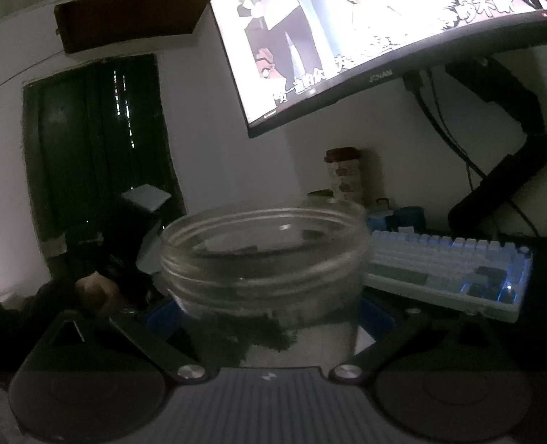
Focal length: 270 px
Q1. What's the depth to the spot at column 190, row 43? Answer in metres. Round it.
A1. roughly 1.28 metres

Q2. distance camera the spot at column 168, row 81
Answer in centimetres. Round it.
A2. roughly 124 centimetres

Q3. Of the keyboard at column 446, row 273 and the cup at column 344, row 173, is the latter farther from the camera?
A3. yep

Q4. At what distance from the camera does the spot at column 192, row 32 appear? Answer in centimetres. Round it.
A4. roughly 127 centimetres

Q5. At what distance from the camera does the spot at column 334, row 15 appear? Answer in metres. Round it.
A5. roughly 0.25 metres

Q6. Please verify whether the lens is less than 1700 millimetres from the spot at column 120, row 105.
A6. yep

